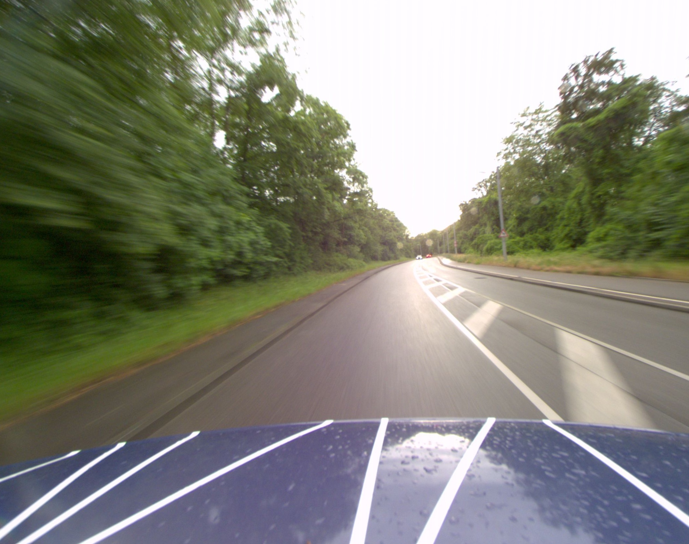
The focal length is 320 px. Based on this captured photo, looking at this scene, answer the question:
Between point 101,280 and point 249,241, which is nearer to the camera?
point 101,280

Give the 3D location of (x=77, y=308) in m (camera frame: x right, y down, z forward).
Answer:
(-5.16, 0.69, 7.01)

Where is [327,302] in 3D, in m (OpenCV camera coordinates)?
(-0.50, 1.09, 11.50)

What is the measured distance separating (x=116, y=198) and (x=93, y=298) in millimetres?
3780

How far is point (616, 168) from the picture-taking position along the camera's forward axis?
67.6ft

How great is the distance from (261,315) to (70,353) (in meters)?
3.81

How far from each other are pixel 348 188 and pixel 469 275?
14124mm

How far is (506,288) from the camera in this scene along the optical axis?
44.2 feet

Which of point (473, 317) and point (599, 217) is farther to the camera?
point (599, 217)

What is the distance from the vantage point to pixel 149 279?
9.52m

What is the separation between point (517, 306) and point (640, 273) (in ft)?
21.4

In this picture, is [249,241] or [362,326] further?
[249,241]

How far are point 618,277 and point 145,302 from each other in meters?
16.9

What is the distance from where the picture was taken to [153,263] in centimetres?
1022

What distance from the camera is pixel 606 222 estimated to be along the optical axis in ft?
75.1

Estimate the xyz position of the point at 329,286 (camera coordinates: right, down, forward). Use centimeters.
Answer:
(-68, 76, 1729)

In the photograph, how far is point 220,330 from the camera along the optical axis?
736 cm

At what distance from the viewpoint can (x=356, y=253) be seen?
42.0 metres

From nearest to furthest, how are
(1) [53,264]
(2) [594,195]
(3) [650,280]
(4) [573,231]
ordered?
(1) [53,264]
(3) [650,280]
(2) [594,195]
(4) [573,231]

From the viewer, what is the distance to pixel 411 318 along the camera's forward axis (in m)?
8.45

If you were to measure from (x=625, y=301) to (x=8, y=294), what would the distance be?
13.3 meters

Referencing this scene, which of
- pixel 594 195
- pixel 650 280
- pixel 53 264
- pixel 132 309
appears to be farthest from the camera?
pixel 594 195

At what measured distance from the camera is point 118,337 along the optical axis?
24.3 ft
